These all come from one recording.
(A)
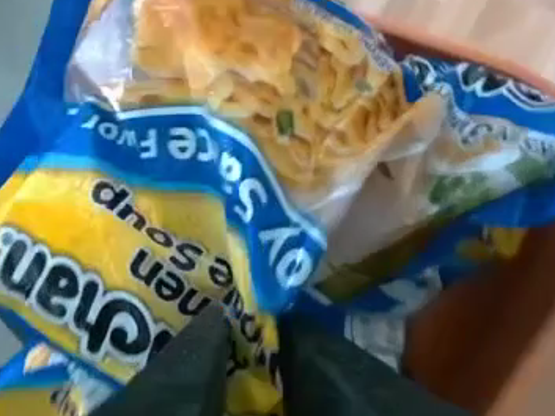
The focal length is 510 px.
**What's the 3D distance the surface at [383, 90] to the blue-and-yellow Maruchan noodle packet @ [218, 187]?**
I'd say 4 centimeters.

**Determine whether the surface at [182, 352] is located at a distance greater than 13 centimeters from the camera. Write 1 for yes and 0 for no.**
0

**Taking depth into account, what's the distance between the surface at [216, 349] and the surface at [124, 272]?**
About 3 centimeters.

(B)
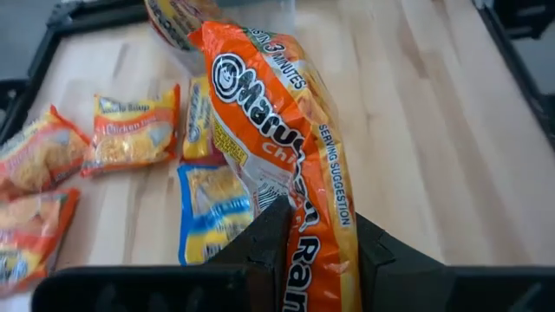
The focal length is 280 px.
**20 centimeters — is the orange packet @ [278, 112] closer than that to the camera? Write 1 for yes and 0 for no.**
1

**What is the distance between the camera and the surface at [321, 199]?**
Maybe 8 centimeters.

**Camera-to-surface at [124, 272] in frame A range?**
Roughly 10 centimeters.

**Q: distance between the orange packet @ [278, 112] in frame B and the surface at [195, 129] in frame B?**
Just about 29 centimeters.

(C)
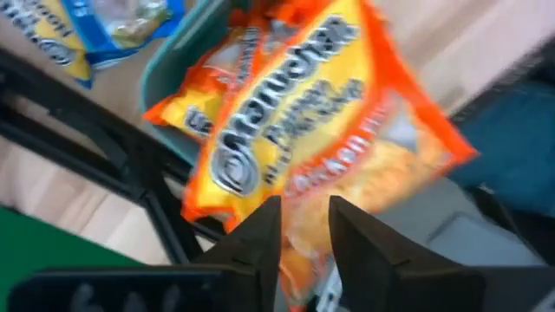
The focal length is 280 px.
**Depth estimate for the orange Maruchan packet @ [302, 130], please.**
That's 16 centimeters.

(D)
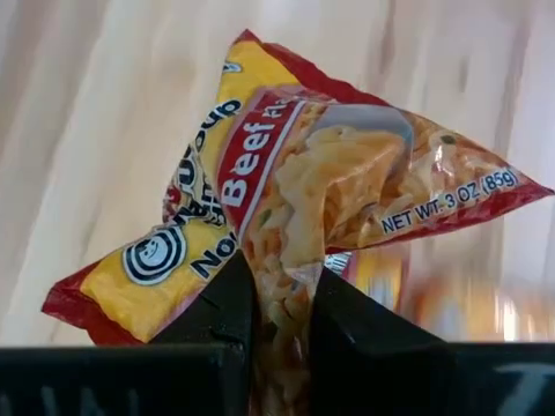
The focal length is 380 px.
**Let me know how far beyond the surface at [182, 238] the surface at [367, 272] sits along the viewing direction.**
Roughly 16 centimeters farther from the camera.

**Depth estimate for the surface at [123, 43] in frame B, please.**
50 centimeters from the camera.

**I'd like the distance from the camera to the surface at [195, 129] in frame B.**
I'd say 35 centimeters.

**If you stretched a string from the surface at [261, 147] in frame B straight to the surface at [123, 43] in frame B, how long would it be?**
My estimate is 53 centimeters.

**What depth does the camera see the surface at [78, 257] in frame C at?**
Looks like 37 centimeters.

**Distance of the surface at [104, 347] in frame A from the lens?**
Estimated at 10 centimeters.

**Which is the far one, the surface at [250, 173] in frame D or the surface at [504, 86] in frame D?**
Looks like the surface at [504, 86] in frame D.

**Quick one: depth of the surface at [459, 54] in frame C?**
Estimated at 26 centimeters.

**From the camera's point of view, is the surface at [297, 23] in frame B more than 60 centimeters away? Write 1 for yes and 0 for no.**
0

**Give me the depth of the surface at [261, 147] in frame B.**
Depth: 10 centimeters.

